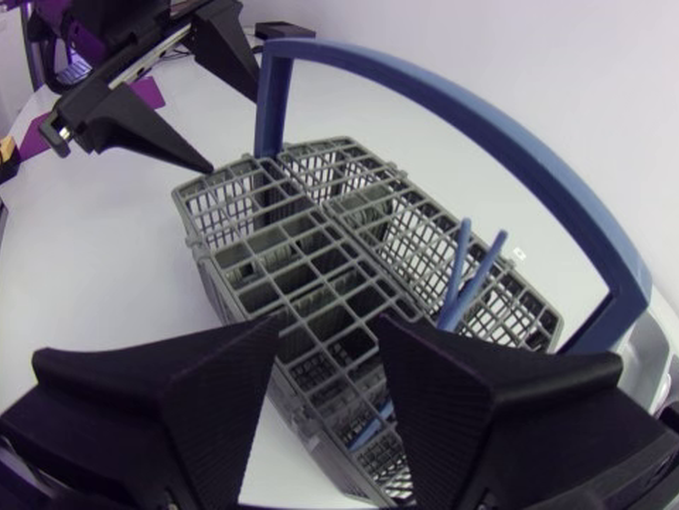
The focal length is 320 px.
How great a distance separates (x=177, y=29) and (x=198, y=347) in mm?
204

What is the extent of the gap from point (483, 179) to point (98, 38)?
0.51 metres

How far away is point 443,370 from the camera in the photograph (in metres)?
0.07

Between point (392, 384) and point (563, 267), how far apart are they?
390 millimetres

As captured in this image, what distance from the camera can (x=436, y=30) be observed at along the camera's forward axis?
0.58 m

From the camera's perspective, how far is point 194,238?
16.7cm

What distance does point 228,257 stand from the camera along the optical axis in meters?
0.16

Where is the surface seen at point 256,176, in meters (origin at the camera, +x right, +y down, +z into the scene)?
(-0.055, -0.052, 0.204)

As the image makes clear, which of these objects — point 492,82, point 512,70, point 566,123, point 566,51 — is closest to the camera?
point 566,51

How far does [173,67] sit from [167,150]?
0.77 metres

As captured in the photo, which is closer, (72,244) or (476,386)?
(476,386)

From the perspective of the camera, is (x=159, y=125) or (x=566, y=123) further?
(x=566, y=123)

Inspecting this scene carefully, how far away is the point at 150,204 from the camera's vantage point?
337 mm

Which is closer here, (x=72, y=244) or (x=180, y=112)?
(x=72, y=244)

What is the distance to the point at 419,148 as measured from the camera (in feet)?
1.65

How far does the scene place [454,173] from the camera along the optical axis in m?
0.47

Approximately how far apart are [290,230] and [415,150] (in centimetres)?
38.1

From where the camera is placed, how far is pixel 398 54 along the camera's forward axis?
0.70 meters

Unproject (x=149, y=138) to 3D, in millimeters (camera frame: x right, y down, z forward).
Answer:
(-101, -61, 141)

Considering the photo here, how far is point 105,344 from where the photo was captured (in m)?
0.22

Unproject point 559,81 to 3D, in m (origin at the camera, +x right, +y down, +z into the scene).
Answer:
(0.408, -0.311, 0.424)

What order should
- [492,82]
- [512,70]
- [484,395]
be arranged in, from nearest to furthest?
1. [484,395]
2. [512,70]
3. [492,82]

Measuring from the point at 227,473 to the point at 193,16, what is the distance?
24.0cm
